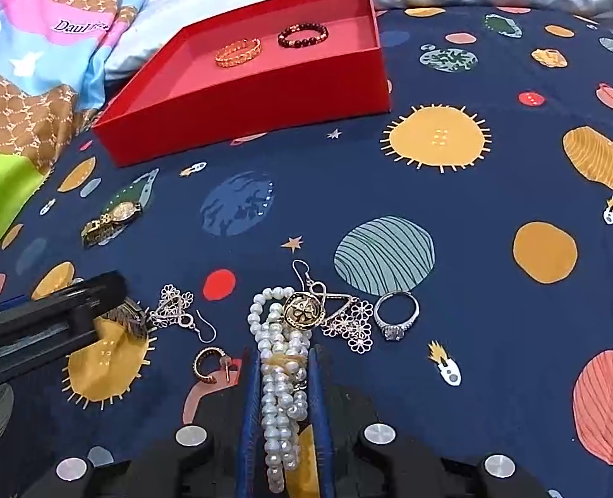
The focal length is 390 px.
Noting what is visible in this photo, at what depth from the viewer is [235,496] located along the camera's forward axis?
0.064 meters

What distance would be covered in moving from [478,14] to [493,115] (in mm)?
222

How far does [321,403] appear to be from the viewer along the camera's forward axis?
0.299 ft

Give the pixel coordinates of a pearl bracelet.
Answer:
(280, 396)

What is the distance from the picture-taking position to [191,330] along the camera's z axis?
0.190 metres

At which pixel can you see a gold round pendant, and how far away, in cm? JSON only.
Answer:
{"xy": [306, 311], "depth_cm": 14.1}

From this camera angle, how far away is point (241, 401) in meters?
0.091

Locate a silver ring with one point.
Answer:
[397, 314]

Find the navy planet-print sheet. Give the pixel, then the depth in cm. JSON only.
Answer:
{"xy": [505, 232], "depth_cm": 17.6}

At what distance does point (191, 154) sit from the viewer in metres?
0.295

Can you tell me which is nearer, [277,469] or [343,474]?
[343,474]

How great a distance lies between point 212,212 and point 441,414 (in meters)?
0.178

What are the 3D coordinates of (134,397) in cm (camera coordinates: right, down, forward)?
(-8.5, 7.4, 17.2)

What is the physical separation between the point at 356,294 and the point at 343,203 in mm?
60

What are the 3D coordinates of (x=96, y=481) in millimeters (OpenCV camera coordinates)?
(-42, 47, 61)

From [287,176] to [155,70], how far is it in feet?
0.830

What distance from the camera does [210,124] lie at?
0.913 ft

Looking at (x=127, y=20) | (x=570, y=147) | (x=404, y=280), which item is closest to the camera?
(x=404, y=280)

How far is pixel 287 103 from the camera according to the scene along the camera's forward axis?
0.856 feet

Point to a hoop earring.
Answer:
(211, 364)

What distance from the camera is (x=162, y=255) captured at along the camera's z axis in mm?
232

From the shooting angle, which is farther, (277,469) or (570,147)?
(570,147)
